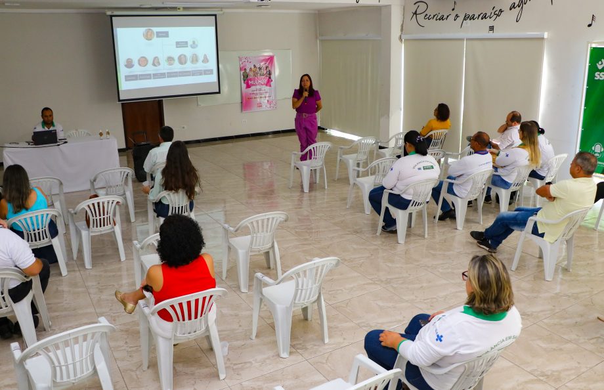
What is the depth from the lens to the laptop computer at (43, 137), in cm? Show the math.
Edge pixels: (31, 138), (57, 136)
Real size across the view ≈ 36.6 cm
Size in pixels = sqrt((57 - 31)^2 + (138 - 136)^2) = 26 px
Focal length ≈ 530 px
Distance from the camera = focal length * real size / size in pixels = 530 * 36.6 / 26 = 746.1 cm
